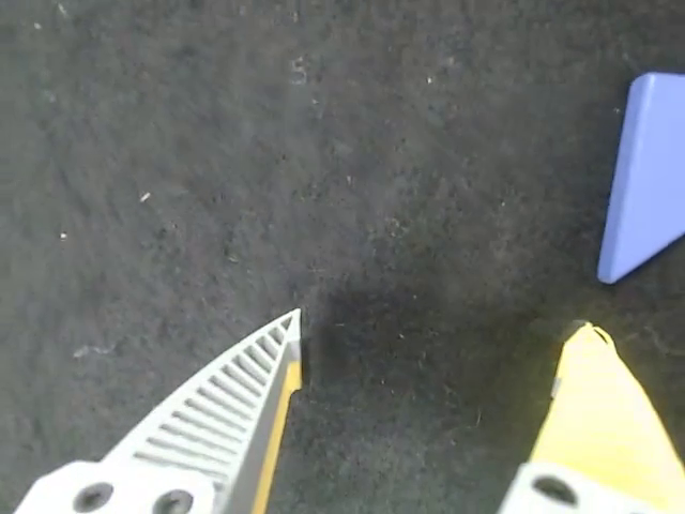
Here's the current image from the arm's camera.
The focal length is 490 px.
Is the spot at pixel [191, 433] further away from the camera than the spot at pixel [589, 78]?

No.

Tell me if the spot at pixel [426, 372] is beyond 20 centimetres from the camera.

No.

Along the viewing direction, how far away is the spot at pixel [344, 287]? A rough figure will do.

About 13 centimetres.

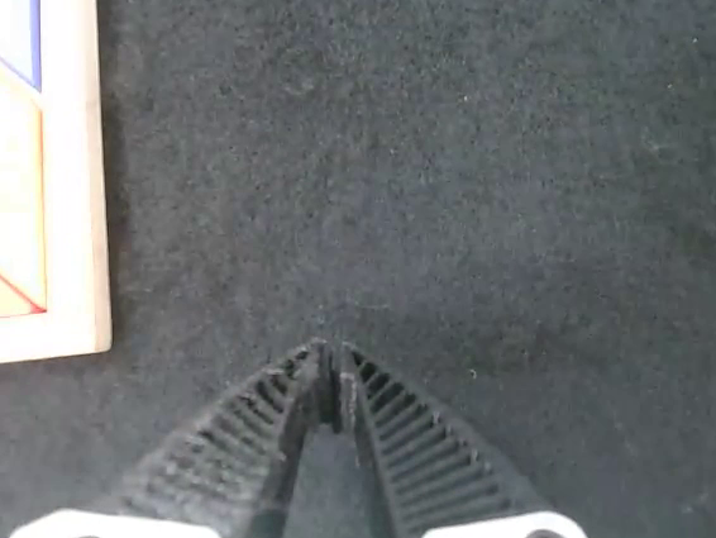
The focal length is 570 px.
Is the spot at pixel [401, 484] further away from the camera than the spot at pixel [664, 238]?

No.

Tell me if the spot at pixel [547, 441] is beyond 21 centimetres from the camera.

No.

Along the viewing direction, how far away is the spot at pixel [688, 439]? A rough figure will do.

About 13 centimetres.

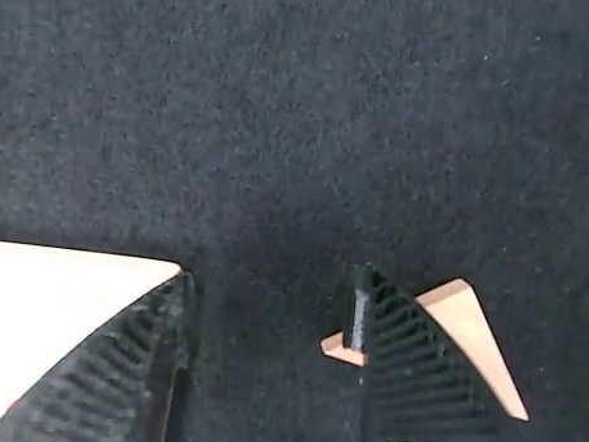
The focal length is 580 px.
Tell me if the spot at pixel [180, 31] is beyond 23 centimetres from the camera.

No.

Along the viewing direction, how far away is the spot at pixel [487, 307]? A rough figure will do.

About 14 centimetres.

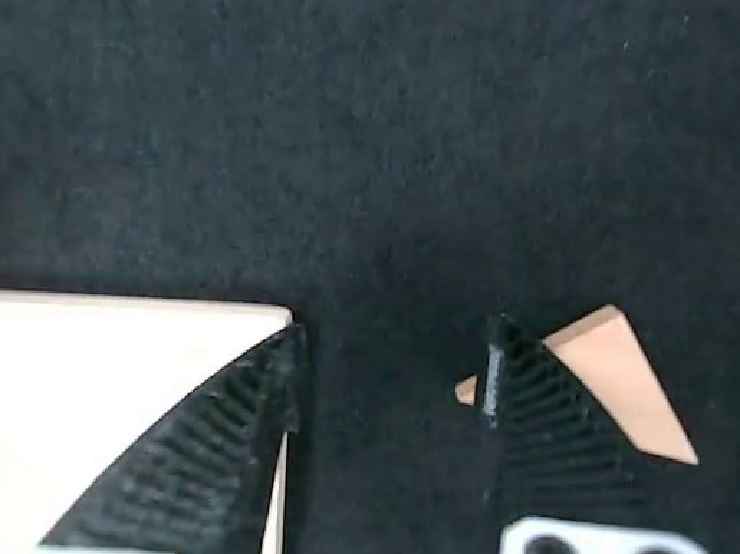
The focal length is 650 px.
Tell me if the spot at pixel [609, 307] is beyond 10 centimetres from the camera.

Yes.

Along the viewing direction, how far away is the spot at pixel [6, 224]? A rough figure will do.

About 13 centimetres.

